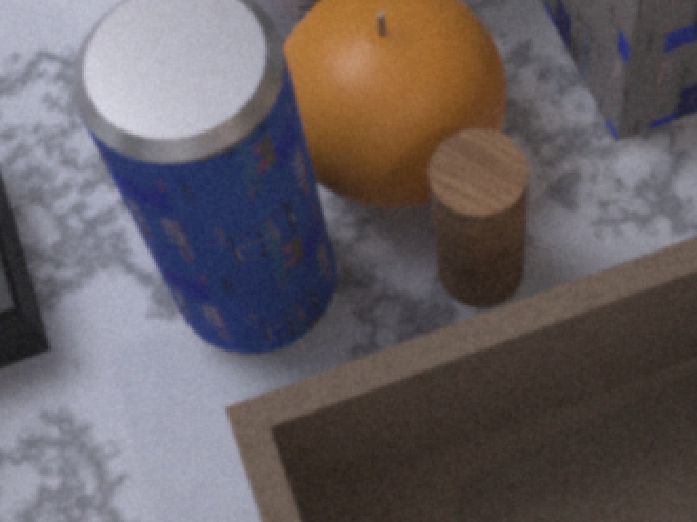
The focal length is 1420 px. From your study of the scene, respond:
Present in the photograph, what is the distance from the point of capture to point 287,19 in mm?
477

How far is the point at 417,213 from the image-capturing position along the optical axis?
0.472m

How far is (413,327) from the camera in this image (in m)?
0.455

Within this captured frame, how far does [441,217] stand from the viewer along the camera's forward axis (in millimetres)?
410

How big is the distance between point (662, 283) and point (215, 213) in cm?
11.8

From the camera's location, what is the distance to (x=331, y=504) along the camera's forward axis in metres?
0.430

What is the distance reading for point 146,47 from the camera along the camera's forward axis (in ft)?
1.142

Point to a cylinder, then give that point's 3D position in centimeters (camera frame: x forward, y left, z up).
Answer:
(479,215), at (39.6, -3.6, 1.3)

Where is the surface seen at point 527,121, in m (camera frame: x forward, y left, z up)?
(0.483, -0.061, 0.048)

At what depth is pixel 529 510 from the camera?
42.3 cm

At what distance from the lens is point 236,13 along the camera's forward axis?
13.77 inches

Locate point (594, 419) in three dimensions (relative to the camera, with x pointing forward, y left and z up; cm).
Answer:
(43.3, -7.5, -4.8)
